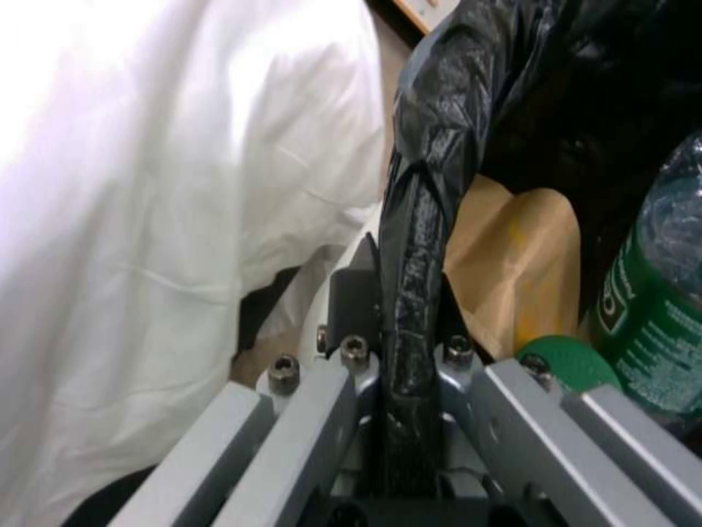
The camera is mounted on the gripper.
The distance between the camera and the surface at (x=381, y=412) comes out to 9.2 cm.
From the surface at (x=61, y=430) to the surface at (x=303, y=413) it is 14.6 cm.
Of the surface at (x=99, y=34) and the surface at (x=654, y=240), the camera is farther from the surface at (x=654, y=240).
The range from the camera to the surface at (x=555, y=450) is 6.5 cm.
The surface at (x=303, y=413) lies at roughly 7.4 cm from the camera.
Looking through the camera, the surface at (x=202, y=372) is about 21.0 cm away.
